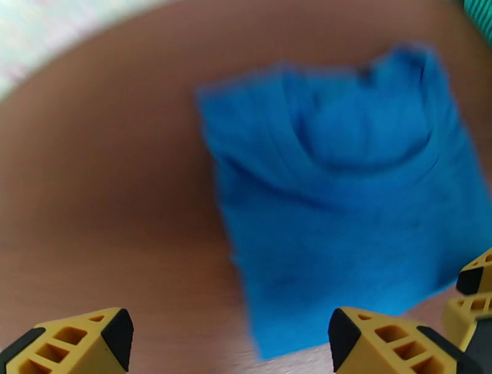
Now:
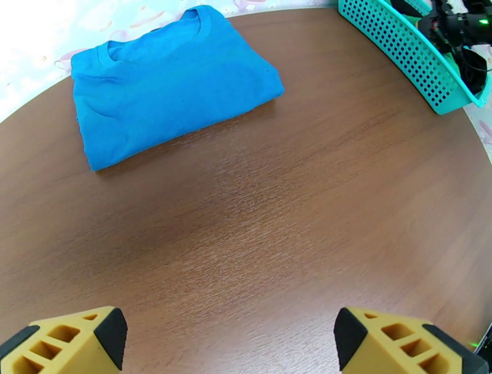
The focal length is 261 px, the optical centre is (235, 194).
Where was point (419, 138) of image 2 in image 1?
out of view
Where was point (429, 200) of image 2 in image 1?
out of view
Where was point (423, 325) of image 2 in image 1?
on the gripper
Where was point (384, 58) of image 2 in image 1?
out of view
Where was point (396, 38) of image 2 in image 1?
out of view
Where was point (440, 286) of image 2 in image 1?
out of view
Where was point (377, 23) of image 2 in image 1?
out of view
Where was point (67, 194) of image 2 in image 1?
[152, 135]
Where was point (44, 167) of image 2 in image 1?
[122, 95]
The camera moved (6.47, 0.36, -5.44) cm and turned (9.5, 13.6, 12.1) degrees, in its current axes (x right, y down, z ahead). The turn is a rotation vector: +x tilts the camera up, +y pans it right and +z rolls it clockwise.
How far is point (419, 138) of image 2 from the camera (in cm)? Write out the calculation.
In image 1: out of view, so can't triangulate
Depth ≈ 30.0 cm
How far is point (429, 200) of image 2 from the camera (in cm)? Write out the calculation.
In image 1: out of view, so can't triangulate
Depth ≈ 27.1 cm
